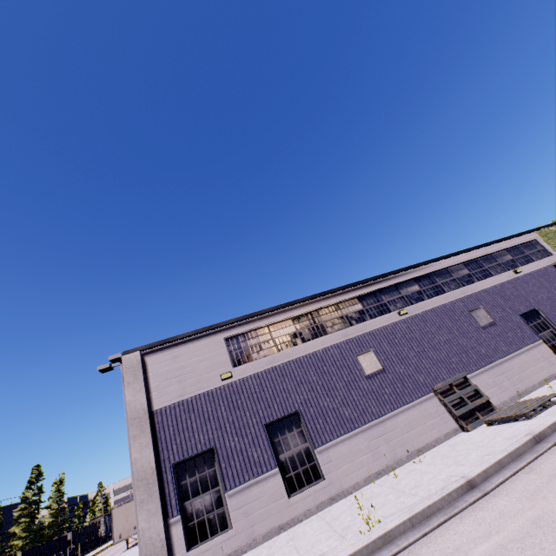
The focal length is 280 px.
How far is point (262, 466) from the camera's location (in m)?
10.2

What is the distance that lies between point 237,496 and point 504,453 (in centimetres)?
824

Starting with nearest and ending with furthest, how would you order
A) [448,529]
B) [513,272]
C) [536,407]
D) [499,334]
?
1. [448,529]
2. [536,407]
3. [499,334]
4. [513,272]

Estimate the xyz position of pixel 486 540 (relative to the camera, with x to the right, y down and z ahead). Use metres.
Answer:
(3.52, 4.45, 4.71)

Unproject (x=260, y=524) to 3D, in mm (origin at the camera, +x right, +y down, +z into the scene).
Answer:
(-595, 8223, 9281)

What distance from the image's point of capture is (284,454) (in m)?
10.6

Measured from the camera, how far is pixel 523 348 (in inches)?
559

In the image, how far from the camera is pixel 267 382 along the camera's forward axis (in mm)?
11859

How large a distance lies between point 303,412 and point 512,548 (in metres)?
7.68

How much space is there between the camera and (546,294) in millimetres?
16438

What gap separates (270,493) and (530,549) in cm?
782

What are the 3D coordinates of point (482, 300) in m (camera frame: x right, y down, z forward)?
(11.55, 1.25, 15.69)

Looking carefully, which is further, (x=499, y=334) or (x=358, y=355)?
(x=499, y=334)

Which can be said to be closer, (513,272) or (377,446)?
(377,446)

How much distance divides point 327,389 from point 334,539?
5.50 meters

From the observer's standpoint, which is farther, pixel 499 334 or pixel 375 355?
pixel 499 334

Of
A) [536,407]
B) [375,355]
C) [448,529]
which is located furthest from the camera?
[375,355]

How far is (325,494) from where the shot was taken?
9930mm

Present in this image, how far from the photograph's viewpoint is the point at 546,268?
17734 millimetres

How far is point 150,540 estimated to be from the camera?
8633 mm

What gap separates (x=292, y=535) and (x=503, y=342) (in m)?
13.4

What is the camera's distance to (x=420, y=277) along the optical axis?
53.4 feet

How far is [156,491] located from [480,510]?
9288 millimetres
